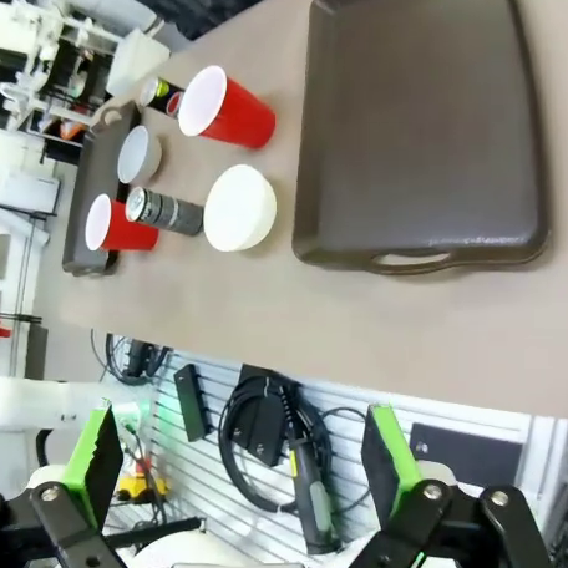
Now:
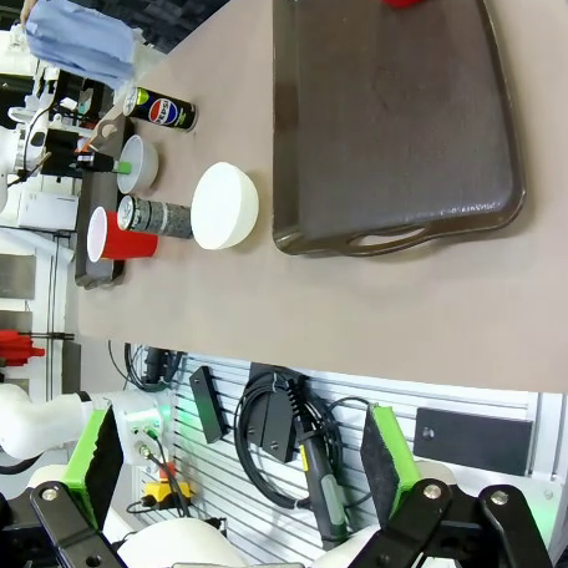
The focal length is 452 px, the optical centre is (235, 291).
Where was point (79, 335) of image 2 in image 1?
[52, 320]
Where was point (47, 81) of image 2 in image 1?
[42, 60]
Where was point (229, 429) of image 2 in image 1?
[213, 429]
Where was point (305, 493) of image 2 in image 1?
[289, 498]
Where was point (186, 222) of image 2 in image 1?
[195, 220]
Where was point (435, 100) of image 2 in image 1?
[469, 133]
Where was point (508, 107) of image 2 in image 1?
[541, 151]
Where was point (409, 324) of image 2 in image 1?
[424, 343]
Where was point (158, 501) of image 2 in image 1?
[133, 496]
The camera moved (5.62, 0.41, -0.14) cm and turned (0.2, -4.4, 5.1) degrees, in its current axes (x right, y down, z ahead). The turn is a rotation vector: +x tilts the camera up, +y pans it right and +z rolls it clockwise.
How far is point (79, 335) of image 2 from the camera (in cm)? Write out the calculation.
Same point in image 1: (52, 320)
Lens distortion: too large to triangulate
Estimated depth ≈ 413.1 cm
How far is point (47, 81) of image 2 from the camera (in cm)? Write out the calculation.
Same point in image 1: (42, 60)
Lens distortion: too large to triangulate
Estimated depth ≈ 263.0 cm
